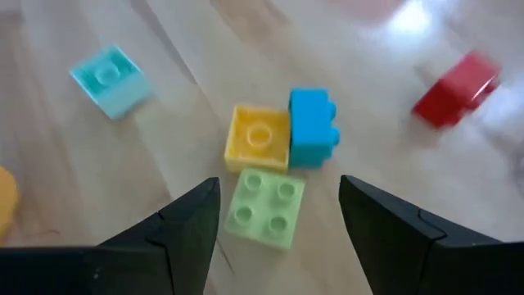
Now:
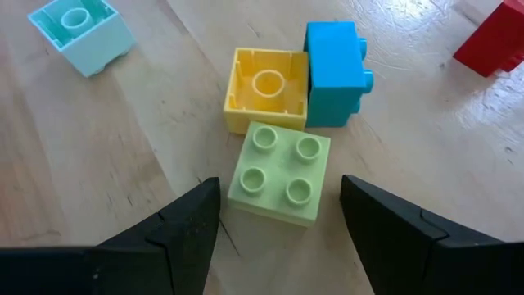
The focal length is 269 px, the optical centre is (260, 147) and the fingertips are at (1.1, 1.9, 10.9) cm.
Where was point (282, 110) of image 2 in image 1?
[269, 158]
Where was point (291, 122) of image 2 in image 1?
[276, 167]
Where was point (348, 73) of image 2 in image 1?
[320, 132]
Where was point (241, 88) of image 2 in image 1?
[238, 139]
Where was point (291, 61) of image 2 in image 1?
[278, 119]
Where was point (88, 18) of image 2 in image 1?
[117, 74]
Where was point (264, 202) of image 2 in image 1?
[251, 233]
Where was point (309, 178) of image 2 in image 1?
[286, 214]
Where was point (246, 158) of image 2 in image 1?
[239, 197]
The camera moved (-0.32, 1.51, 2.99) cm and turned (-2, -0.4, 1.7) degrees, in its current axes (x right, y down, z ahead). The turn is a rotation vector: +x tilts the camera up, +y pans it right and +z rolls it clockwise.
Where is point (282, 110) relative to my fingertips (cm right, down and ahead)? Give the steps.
Same point in image 1: (269, 158)
Lens distortion: small
Without the rotation = (269, 158) rotated by (2, 0.4, -1.7) degrees = (271, 148)
Shift in y = 148 - 110 = 38 px
Pixels from centre = 148 - 147 = 1 px
Depth = (focal length * move down - pixels from centre * move ahead) / shift = (269 * 1.51 - 1 * 2.99) / 38 = (406.19 - 2.99) / 38 = 403.2 / 38 = 10.6 cm
Right of the camera = (x - centre x) * depth / focal length = (282 - 260) * 10.6 / 269 = 0.9 cm
Down from the camera = (y - centre y) * depth / focal length = (110 - 147) * 10.6 / 269 = -1.5 cm
From the fingertips = (right, down, depth) - fingertips = (0.9, -1.5, 10.6) - (1.1, 1.9, 10.9) = (-0.2, -3.4, -0.3) cm
Between the fingers? no
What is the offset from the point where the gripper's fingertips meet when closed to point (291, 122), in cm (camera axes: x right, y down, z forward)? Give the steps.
Same point in image 1: (276, 167)
Lens distortion: small
Without the rotation = (276, 167) rotated by (2, 0.4, -1.7) degrees = (278, 157)
Shift in y = 157 - 122 = 35 px
Pixels from centre = 157 - 147 = 10 px
Depth = (focal length * move down - pixels from centre * move ahead) / shift = (269 * 1.51 - 10 * 2.99) / 35 = (406.19 - 29.9) / 35 = 376.29 / 35 = 10.8 cm
Right of the camera = (x - centre x) * depth / focal length = (291 - 260) * 10.8 / 269 = 1.2 cm
Down from the camera = (y - centre y) * depth / focal length = (122 - 147) * 10.8 / 269 = -1.0 cm
From the fingertips = (right, down, depth) - fingertips = (1.2, -1.0, 10.8) - (1.1, 1.9, 10.9) = (0.1, -2.9, -0.1) cm
Between the fingers? no
